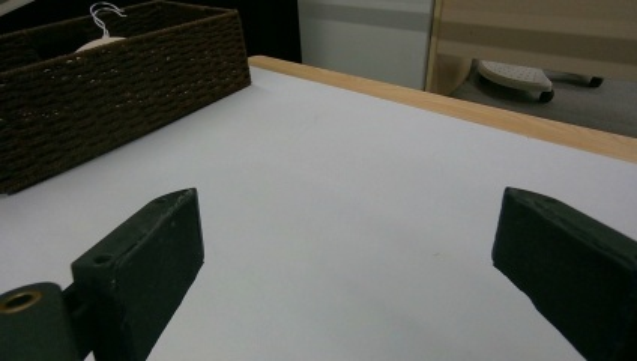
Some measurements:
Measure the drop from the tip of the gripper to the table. 14.4 cm
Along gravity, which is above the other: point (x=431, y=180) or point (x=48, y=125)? point (x=48, y=125)
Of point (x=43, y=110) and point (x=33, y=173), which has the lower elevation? point (x=33, y=173)
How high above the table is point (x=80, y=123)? 5.1 cm
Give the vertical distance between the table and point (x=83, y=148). 2.1 cm
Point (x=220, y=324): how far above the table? 0.0 cm
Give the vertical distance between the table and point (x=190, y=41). 9.9 cm
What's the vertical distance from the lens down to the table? 22.0 cm
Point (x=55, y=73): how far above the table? 11.1 cm
